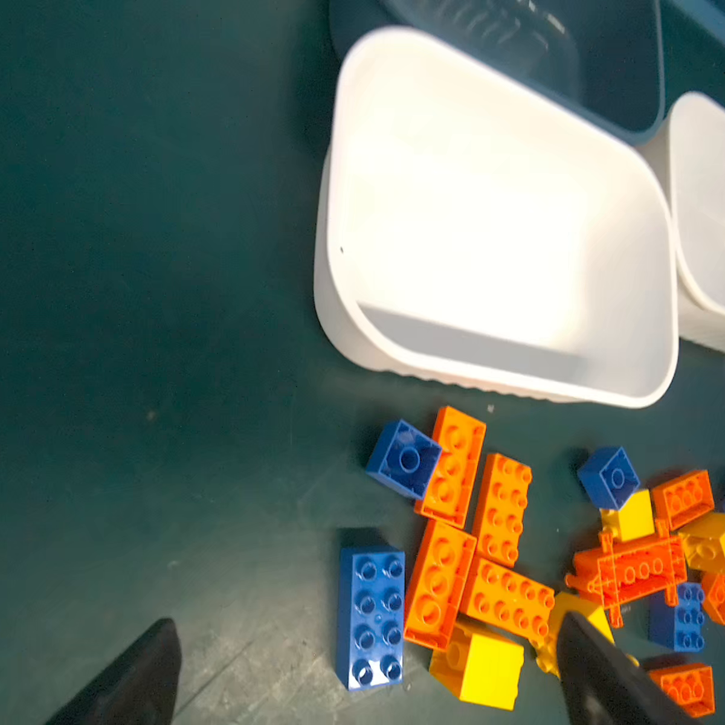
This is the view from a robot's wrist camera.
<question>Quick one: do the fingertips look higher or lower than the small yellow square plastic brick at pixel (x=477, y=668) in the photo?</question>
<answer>Higher.</answer>
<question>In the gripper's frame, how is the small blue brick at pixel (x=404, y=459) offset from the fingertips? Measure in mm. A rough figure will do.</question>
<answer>25 right, then 53 down, then 137 forward</answer>
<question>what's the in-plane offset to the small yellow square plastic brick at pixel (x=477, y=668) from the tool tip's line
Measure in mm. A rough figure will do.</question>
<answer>63 right, then 139 down</answer>
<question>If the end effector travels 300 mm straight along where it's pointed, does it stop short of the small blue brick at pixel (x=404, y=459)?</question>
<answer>No.</answer>
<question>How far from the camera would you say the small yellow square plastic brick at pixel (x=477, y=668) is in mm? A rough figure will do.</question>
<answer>224</answer>
